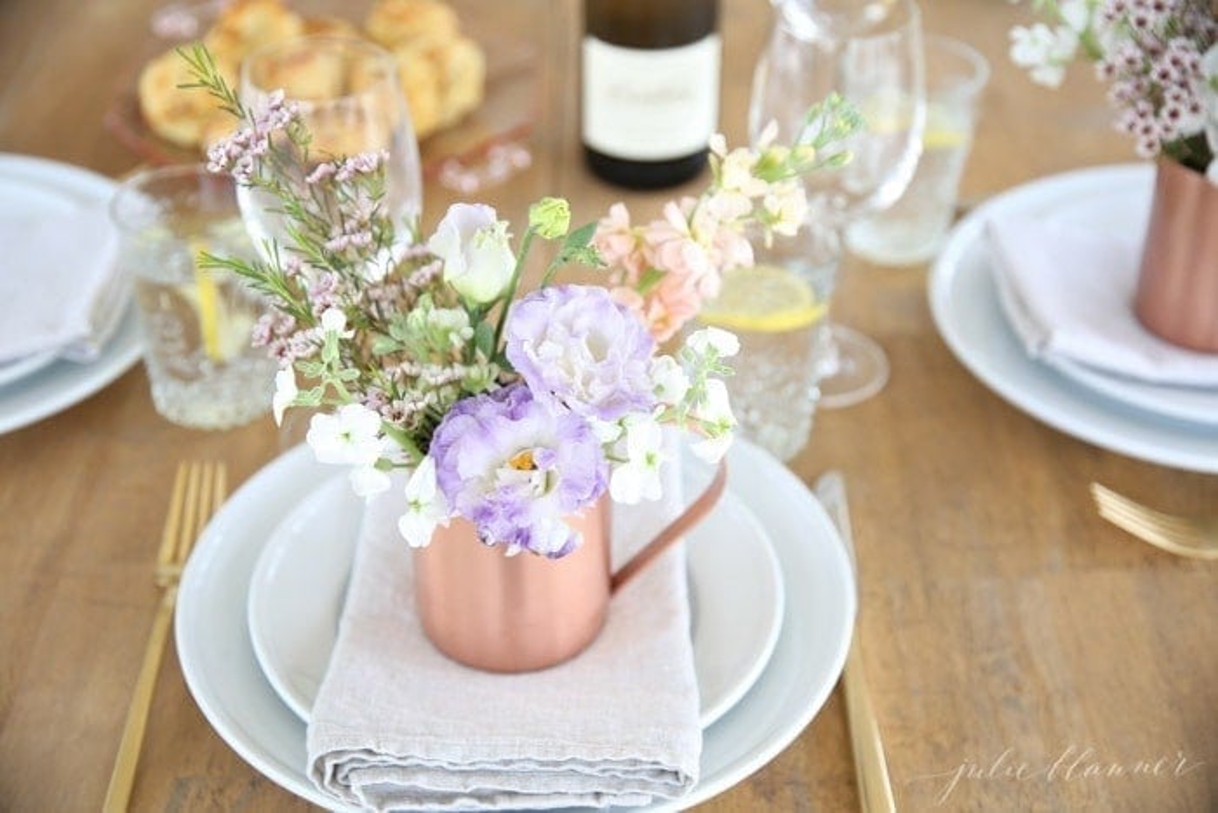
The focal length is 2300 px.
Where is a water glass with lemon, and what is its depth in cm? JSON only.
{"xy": [192, 298], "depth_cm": 113.3}
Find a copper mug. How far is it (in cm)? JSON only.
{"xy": [529, 589], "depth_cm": 90.9}
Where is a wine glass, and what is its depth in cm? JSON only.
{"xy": [334, 129], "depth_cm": 110.4}
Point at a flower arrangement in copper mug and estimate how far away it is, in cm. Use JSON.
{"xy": [498, 345], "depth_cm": 86.0}
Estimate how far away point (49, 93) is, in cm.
143.6
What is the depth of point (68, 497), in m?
1.087
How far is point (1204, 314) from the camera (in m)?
1.105
